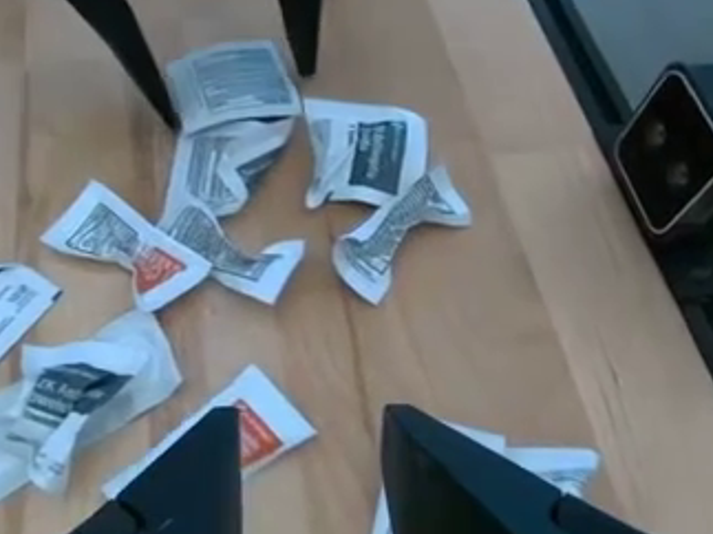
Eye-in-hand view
<question>Camera-to-packets at [91, 374] range? I need it in cm. Reply in plain English.</question>
<answer>It's 22.2 centimeters away.</answer>
<question>whether the point at [575, 502] is farther from the viewer than the point at [259, 440]
Answer yes or no.</question>
<answer>no</answer>
<question>distance the packets at [91, 374] and the point at [259, 440]
I need it in cm. Reply in plain English.</question>
<answer>About 5.9 centimeters, straight-line.</answer>
<question>From the camera's point of view, is the point at [460, 252] more than 50 centimeters away? Answer yes or no.</question>
<answer>no</answer>
<question>How far apart are the point at [232, 281] and the point at [109, 402] in real space, point to point? I need it in cm. Reply in plain English.</question>
<answer>Around 6.0 centimeters.</answer>
